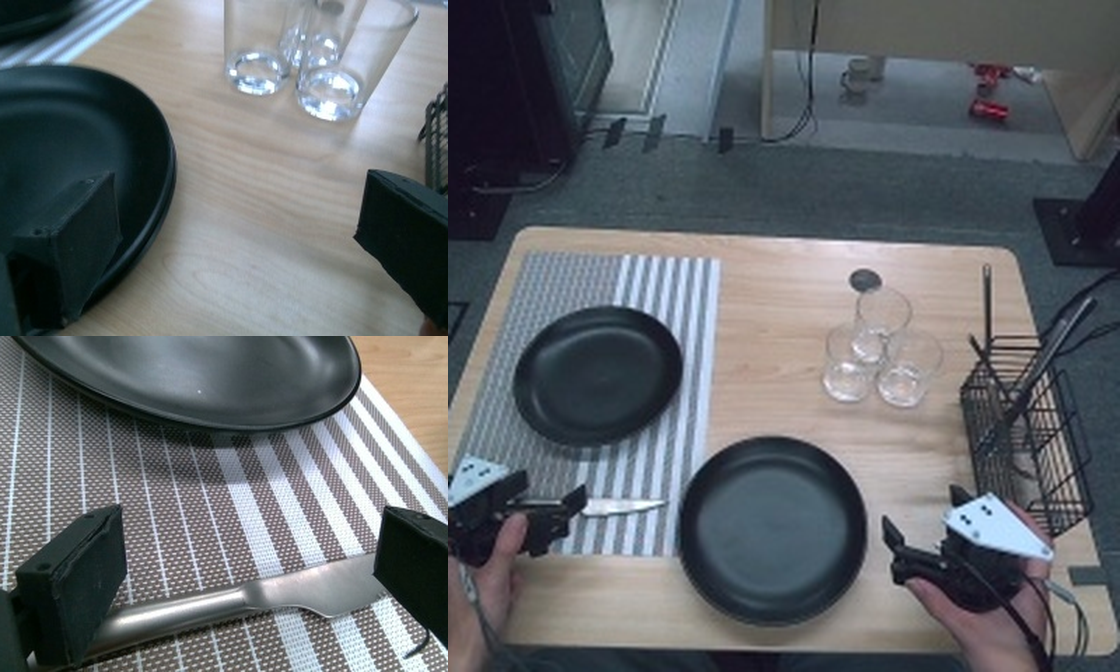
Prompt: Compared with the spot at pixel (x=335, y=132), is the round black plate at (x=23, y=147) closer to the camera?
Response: Yep

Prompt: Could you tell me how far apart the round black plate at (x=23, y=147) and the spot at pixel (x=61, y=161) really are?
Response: About 34 mm

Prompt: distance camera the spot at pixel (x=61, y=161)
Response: About 210 mm

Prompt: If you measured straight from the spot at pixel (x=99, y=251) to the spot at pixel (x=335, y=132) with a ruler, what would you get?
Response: About 227 mm

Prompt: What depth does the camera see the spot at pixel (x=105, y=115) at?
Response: About 229 mm

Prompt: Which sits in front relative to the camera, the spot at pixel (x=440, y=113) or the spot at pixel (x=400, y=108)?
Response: The spot at pixel (x=440, y=113)

